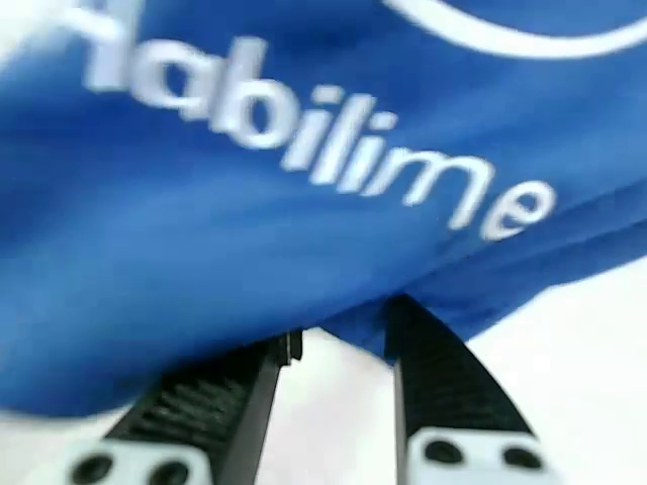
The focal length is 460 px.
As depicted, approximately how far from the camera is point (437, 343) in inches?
4.33

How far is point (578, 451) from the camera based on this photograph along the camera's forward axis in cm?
15.4

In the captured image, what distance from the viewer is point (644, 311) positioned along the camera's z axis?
133 millimetres

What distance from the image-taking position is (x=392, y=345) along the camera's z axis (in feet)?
0.38

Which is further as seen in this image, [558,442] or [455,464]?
[558,442]

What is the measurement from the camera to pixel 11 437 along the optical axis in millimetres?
162

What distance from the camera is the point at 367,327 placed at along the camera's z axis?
0.14m

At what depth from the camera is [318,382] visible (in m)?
0.15

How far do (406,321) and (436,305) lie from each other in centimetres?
1.9

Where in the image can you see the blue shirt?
(304, 201)

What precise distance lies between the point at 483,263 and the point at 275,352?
62 millimetres

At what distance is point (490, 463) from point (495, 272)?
0.216ft

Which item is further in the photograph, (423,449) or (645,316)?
(645,316)

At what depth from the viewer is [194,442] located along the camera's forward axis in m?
0.08

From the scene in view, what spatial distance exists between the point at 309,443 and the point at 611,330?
0.10 meters

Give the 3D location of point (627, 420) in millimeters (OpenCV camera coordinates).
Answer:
(99, 58, 149)

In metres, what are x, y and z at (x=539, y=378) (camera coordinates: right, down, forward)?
(0.068, 0.042, 0.143)

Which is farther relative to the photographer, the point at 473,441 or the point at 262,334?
the point at 262,334
